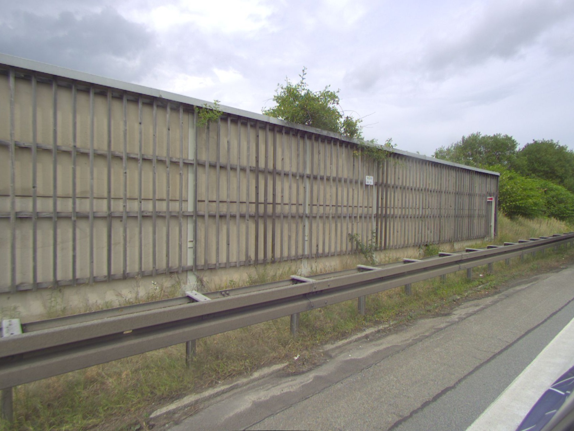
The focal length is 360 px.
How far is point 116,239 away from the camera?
466 cm

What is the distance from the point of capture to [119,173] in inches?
184

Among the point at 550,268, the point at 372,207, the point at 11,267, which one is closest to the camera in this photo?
the point at 11,267

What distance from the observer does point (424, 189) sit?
10.4 m

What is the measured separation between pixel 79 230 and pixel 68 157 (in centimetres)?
87

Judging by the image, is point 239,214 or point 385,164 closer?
point 239,214

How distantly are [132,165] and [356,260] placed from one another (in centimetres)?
532

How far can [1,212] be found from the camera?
3768 millimetres

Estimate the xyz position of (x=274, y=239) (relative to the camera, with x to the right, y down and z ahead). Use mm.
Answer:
(-231, 410, 6447)

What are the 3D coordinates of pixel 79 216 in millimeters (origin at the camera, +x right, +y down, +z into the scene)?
(-2594, 5, 4363)

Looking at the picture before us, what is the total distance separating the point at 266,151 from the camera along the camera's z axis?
6.26 metres

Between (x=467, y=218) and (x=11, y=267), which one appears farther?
(x=467, y=218)

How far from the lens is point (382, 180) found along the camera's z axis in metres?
8.93

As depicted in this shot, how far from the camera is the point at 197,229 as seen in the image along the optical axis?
17.5 ft

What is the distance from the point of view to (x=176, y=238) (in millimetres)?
5233

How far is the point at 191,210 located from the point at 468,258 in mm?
5171

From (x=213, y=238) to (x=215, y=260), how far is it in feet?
1.14

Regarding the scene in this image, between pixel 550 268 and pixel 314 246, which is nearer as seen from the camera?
pixel 314 246

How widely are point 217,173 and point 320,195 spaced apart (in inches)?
101

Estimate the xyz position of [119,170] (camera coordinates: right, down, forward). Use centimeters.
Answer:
(-224, -58, 468)

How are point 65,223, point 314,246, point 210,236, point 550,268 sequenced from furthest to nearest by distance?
point 550,268 → point 314,246 → point 210,236 → point 65,223

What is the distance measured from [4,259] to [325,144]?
222 inches

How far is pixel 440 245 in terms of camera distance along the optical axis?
35.6ft
